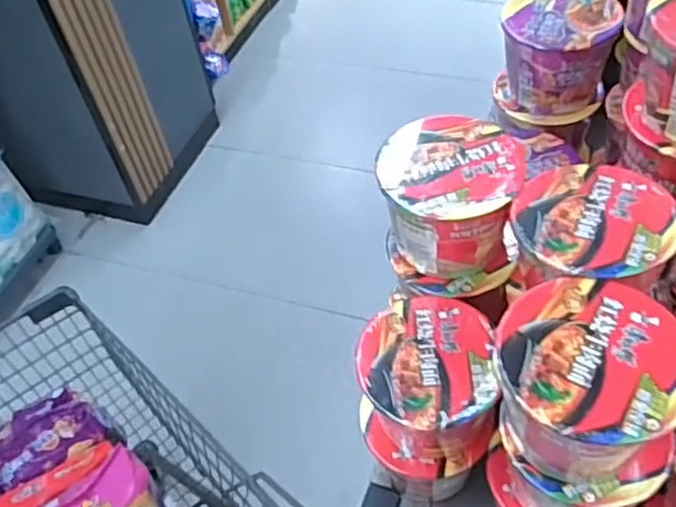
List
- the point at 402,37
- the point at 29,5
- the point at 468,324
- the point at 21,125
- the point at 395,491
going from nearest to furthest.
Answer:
the point at 468,324
the point at 395,491
the point at 29,5
the point at 21,125
the point at 402,37

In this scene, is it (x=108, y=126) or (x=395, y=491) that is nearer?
(x=395, y=491)

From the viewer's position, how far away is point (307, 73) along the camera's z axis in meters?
2.676

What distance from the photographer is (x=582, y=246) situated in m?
0.523

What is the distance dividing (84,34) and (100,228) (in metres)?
0.718

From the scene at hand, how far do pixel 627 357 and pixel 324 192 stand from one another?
2016 mm

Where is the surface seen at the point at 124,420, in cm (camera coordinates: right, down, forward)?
(-40.9, 32.0, 127.9)

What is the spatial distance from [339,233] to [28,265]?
102.7 centimetres

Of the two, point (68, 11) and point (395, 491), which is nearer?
point (395, 491)

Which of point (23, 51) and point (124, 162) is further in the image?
point (124, 162)

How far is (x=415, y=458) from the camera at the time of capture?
642mm

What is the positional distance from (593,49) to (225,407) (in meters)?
1.366

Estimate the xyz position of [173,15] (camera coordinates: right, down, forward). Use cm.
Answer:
(-52.8, -76.1, 213.3)

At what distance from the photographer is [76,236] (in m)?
2.251

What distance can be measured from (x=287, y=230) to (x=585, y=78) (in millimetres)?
1741

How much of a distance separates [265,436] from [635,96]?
1.406 metres

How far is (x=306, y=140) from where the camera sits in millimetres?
2493

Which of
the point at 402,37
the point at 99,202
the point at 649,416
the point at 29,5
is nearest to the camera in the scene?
the point at 649,416

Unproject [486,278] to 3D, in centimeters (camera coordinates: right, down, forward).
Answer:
(14.5, 2.4, 64.3)

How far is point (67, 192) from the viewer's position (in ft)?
7.018

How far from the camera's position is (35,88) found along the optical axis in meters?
1.828

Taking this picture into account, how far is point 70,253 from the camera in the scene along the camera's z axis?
218.8cm

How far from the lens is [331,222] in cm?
242.0
